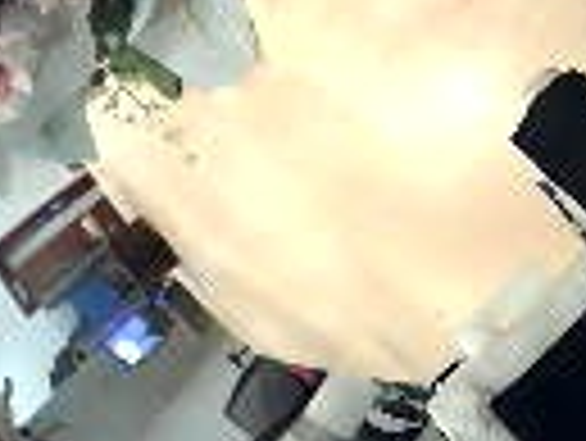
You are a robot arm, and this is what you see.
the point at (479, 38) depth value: 82 mm
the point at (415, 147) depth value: 129 mm
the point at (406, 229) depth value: 171 mm
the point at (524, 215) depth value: 117 mm
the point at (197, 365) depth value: 2785 mm
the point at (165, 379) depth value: 2707 mm
